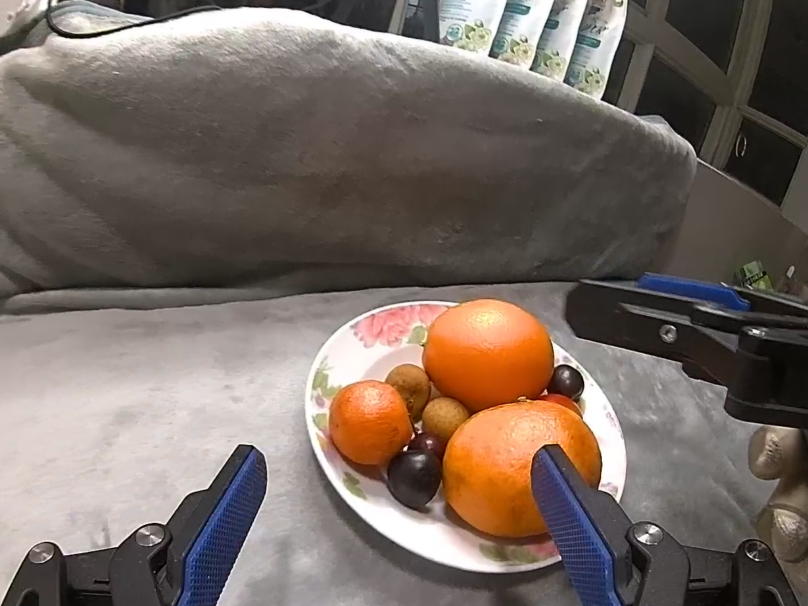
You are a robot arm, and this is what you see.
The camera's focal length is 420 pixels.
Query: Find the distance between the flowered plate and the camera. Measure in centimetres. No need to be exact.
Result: approximately 25cm
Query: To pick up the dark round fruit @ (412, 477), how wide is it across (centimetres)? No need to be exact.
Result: approximately 2cm
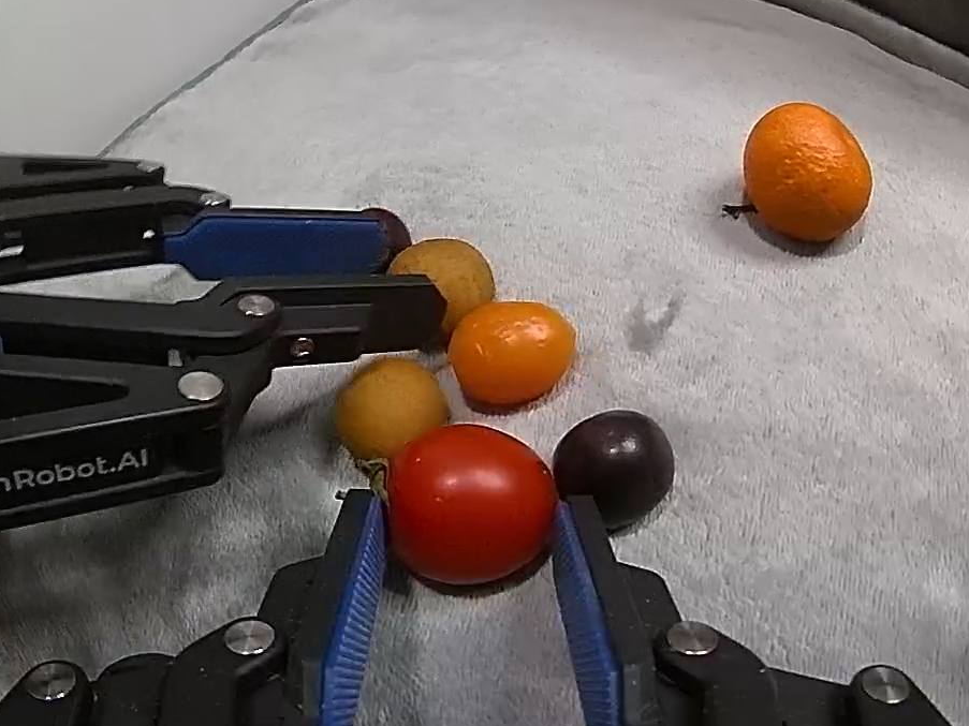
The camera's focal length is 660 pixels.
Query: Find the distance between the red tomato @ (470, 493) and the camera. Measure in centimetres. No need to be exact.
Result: approximately 11cm
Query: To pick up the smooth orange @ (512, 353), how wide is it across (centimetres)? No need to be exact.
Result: approximately 3cm
